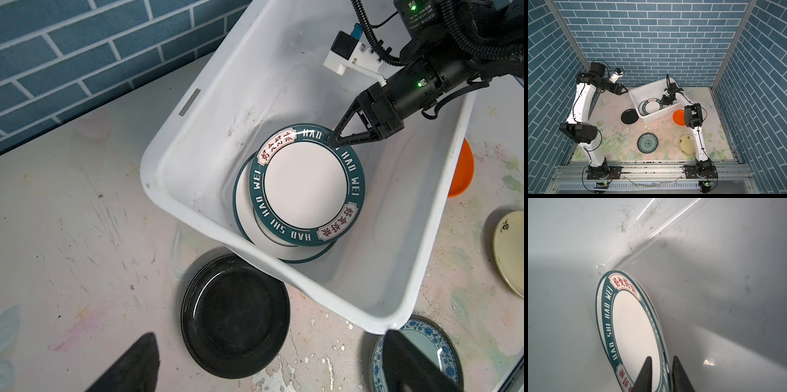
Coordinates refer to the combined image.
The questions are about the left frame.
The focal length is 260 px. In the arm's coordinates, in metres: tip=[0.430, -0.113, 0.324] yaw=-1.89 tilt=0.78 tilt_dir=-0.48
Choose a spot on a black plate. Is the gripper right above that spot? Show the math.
Black plate: at (234, 314)
Spot straight below the gripper: (231, 295)
Gap right in the picture ≈ 0.004 m
Gap up in the picture ≈ -0.024 m
Picture right, in the arm's axes = (cos(yaw), sin(yaw)) = (cos(-1.89), sin(-1.89)) = (-0.314, -0.949)
Picture up, in the arm's axes = (-sin(yaw), cos(yaw)) = (0.949, -0.314)
Move = gap right · picture right + gap up · picture up = 0.004 · (-0.314, -0.949) + (-0.024) · (0.949, -0.314) = (-0.024, 0.004) m
New position = tip + move = (0.430, -0.113) + (-0.024, 0.004) = (0.406, -0.109) m
Length of the move = √((-0.024)² + 0.004²) = 0.024 m
Lined up (within 0.02 m)? 0.024 ≥ 0.02, so no
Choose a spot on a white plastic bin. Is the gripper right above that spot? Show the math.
White plastic bin: at (187, 107)
Spot straight below the gripper: (231, 295)
Gap right in the picture ≈ -0.062 m
Gap up in the picture ≈ 0.186 m
Picture right, in the arm's axes = (cos(yaw), sin(yaw)) = (cos(-1.89), sin(-1.89)) = (-0.314, -0.949)
Picture up, in the arm's axes = (-sin(yaw), cos(yaw)) = (0.949, -0.314)
Move = gap right · picture right + gap up · picture up = -0.062 · (-0.314, -0.949) + 0.186 · (0.949, -0.314) = (0.196, 0.000) m
New position = tip + move = (0.430, -0.113) + (0.196, 0.000) = (0.626, -0.113) m
Length of the move = √(0.196² + 0.000²) = 0.196 m
Lined up (within 0.02 m)? 0.196 ≥ 0.02, so no
